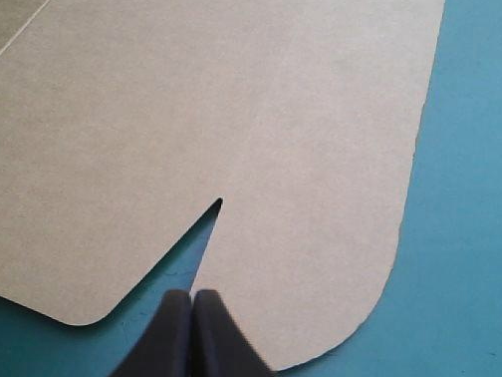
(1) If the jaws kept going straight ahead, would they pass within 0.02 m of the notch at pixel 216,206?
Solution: No.
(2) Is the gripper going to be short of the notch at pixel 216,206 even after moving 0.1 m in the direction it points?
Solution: Yes.
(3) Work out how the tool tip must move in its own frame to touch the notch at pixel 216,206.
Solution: 0.016 m to the right, 0.033 m down, 0.160 m forward.
